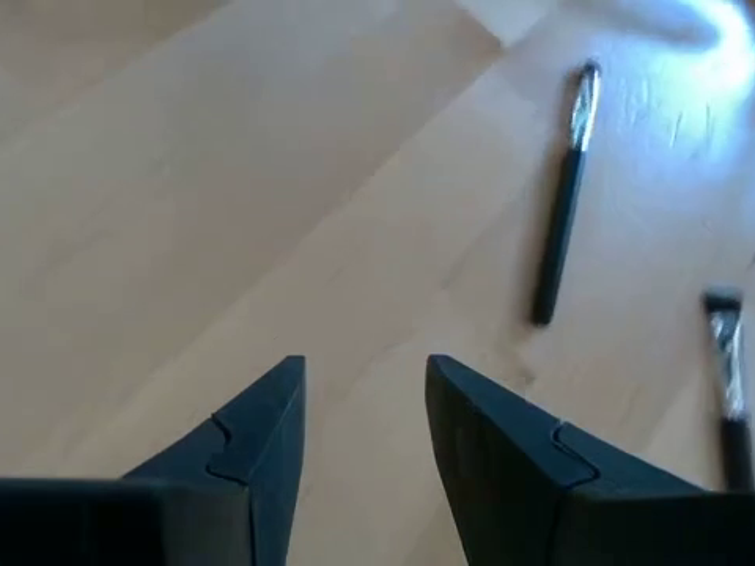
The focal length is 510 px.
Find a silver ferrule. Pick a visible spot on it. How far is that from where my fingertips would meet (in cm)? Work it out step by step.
Where the fingertips would meet: pixel (350, 377), depth ~ 11.0 cm
Silver ferrule: pixel (727, 329), depth ~ 21.8 cm
Ahead = object depth - fingertip depth = 21.8 - 11.0 = 10.8 cm
Right of the fingertips ~ 17.4 cm
Down from the fingertips ~ -0.1 cm
Distance = sqrt(ahead**2 + right**2 + down**2) = sqrt(10.8**2 + 17.4**2 + (-0.1)**2) = 20.5 cm
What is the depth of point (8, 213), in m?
0.16
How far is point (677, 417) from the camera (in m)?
0.20
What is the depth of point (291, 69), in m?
0.21
